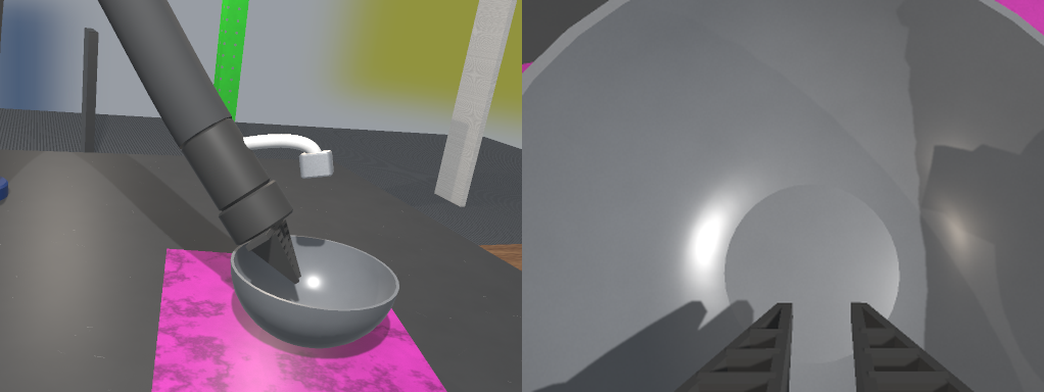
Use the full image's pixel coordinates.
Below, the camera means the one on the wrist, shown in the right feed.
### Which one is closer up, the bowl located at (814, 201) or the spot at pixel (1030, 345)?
The spot at pixel (1030, 345)

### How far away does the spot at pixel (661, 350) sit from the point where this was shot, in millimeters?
Around 127 millimeters

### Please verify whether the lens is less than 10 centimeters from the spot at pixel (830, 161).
No

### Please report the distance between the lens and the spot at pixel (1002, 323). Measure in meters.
Around 0.127 meters

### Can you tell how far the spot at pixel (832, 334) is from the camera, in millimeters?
Around 142 millimeters

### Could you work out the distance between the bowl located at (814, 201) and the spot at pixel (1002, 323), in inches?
Around 3.1 inches

